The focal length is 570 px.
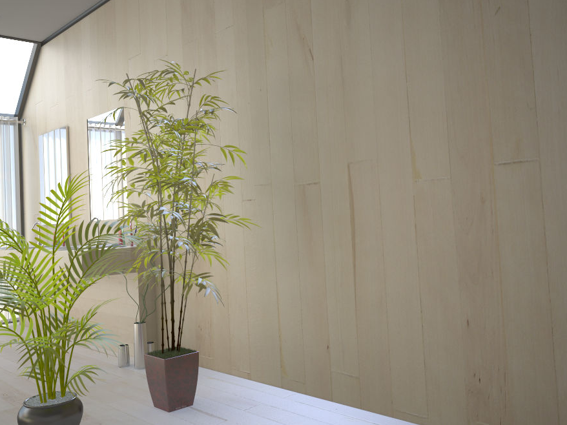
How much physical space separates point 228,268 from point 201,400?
79 cm

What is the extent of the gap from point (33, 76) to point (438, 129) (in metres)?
4.70

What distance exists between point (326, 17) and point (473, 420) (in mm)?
1953

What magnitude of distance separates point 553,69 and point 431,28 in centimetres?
56

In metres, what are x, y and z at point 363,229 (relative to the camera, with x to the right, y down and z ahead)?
(0.38, 0.08, 2.70)

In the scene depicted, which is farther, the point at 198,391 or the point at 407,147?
the point at 198,391

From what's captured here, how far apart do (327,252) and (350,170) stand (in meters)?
0.43

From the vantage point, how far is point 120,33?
14.3 feet

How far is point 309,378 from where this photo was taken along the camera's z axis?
9.79ft

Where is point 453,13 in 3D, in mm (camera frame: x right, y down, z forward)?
(698, -817, 2316)

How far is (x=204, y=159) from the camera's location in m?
3.61

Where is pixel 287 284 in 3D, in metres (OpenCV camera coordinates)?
(0.02, 0.39, 3.08)

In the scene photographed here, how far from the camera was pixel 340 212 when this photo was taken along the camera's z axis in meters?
2.80

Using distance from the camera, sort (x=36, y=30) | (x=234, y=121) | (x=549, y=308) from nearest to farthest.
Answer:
(x=549, y=308) → (x=234, y=121) → (x=36, y=30)

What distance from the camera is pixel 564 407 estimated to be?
2.06 m

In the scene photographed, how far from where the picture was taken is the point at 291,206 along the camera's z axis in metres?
3.04

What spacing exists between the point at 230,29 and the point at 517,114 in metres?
1.87

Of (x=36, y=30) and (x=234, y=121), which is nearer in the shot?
(x=234, y=121)

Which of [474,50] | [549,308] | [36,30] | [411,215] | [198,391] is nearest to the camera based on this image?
[549,308]

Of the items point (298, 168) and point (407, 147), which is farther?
point (298, 168)

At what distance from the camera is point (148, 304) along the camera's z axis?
159 inches

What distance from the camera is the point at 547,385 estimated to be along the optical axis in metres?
2.10

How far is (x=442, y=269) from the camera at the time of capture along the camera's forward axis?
2.40 m
